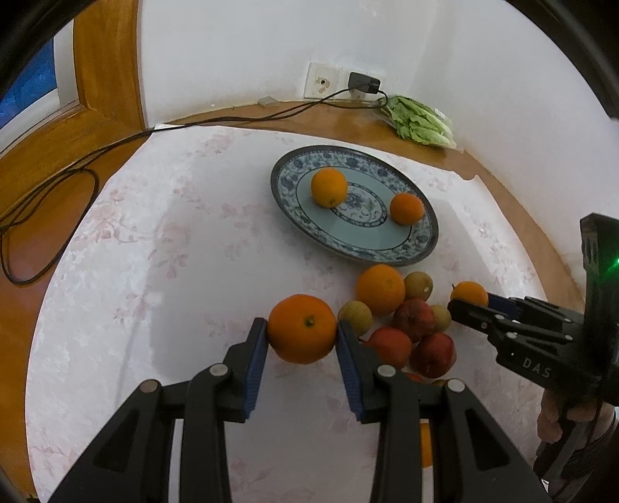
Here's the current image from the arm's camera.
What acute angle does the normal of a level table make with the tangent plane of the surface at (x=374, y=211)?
89 degrees
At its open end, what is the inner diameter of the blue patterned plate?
16.3 cm
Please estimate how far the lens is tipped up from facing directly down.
40 degrees
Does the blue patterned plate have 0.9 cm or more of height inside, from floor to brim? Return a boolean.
True
